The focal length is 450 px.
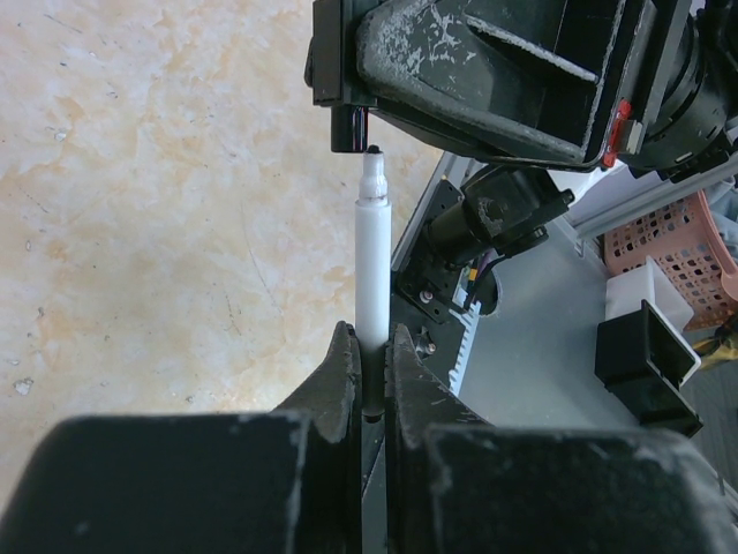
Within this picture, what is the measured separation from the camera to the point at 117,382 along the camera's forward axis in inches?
10.82

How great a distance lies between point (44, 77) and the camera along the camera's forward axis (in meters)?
0.32

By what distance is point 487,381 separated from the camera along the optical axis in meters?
0.49

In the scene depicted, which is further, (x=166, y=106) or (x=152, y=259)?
(x=166, y=106)

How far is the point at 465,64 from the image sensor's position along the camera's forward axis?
0.370 ft

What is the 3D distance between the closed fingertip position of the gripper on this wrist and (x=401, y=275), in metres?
0.31

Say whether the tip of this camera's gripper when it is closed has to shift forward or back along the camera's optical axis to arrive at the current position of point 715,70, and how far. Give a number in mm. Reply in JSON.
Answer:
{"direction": "forward", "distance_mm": 41}

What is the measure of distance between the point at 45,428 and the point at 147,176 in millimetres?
184

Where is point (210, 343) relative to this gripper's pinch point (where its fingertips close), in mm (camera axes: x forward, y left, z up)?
(172, 118, -28)

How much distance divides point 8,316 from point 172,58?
0.26m

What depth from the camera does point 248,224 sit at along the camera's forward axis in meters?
0.38

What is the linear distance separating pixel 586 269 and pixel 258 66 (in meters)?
0.60

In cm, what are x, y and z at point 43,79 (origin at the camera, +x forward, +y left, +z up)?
(31.5, 23.4, 14.0)

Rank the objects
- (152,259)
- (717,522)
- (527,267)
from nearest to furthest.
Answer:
(717,522) < (152,259) < (527,267)

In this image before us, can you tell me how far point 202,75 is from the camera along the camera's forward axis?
405mm

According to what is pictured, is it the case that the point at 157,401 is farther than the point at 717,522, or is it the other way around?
the point at 157,401

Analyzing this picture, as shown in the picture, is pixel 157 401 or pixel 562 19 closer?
pixel 562 19

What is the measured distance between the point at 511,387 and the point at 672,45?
42.8cm

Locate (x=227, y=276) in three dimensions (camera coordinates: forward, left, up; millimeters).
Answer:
(349, 114, 1)

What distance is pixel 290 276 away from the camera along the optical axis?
0.39 meters

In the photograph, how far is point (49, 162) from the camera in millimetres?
297

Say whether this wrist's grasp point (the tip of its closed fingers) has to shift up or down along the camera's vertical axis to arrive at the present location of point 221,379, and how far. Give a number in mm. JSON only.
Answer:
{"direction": "down", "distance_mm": 52}

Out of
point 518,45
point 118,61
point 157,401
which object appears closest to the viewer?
point 518,45

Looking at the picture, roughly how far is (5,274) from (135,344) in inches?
3.20

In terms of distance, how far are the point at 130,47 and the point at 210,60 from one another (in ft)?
0.23

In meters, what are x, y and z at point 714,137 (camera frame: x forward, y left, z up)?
(0.215, -0.164, 0.068)

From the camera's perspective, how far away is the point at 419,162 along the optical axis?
1.873ft
